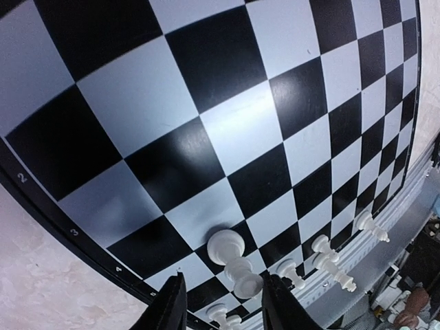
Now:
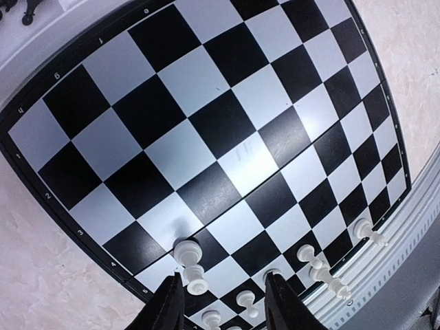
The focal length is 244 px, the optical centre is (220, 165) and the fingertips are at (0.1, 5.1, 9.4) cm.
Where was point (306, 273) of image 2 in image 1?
[310, 261]
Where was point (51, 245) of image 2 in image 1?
[21, 240]
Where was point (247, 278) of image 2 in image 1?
[264, 270]
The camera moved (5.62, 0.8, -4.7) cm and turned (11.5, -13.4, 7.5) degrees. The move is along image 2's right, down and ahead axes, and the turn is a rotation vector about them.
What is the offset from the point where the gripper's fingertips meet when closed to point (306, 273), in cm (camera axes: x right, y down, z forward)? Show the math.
Match in image 1: (310, 261)
Lens distortion: large, but it mostly cancels out here
Corrected for the turn = (310, 261) rotated by (-11.5, 13.4, -7.5) degrees = (418, 322)
Shift in x = 418 − 306 = 112 px
Pixels from centre = 418 − 220 = 198 px
Depth = (focal length × move right − pixels from centre × move ahead) / shift = (244 × 5.62 − 198 × (-4.7)) / 112 = (1371.28 − (-930.6)) / 112 = 2301.88 / 112 = 20.6 cm
Right of the camera ≈ 8.1 cm
Down from the camera ≈ 10.4 cm
Offset = (right, down, depth) − fingertips = (8.1, 10.4, 20.6) − (0.1, 5.1, 9.4) = (8.0, 5.3, 11.2) cm
Between the fingers? no
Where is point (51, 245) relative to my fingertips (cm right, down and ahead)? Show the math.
Match in image 1: (21, 240)
Lens distortion: large, but it mostly cancels out here
Corrected for the turn = (21, 240) rotated by (-11.5, 13.4, -7.5) degrees = (103, 304)
Shift in y = 304 − 245 = 59 px
Pixels from centre = 304 − 165 = 139 px
Depth = (focal length × move down − pixels from centre × move ahead) / shift = (244 × 0.8 − 139 × (-4.7)) / 59 = (195.2 − (-653.3)) / 59 = 848.5 / 59 = 14.4 cm
Right of the camera ≈ -12.6 cm
Down from the camera ≈ 5.9 cm
Offset = (right, down, depth) − fingertips = (-12.6, 5.9, 14.4) − (0.1, 5.1, 9.4) = (-12.7, 0.8, 5.0) cm
Between the fingers? no
